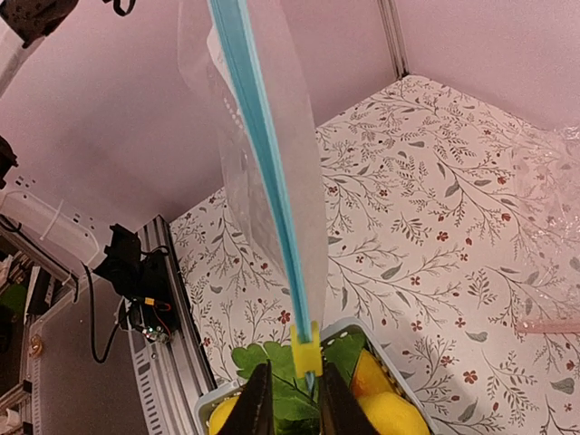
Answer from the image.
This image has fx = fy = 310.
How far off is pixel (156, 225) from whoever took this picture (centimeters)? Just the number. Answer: 66.4
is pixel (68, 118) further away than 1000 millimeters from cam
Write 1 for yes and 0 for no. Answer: 0
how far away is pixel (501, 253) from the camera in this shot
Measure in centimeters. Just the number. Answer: 34.7
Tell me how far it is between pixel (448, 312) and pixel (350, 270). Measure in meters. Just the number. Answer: 0.148
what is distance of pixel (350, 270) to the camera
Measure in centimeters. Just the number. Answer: 42.5
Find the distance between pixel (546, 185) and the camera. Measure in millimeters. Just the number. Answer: 374
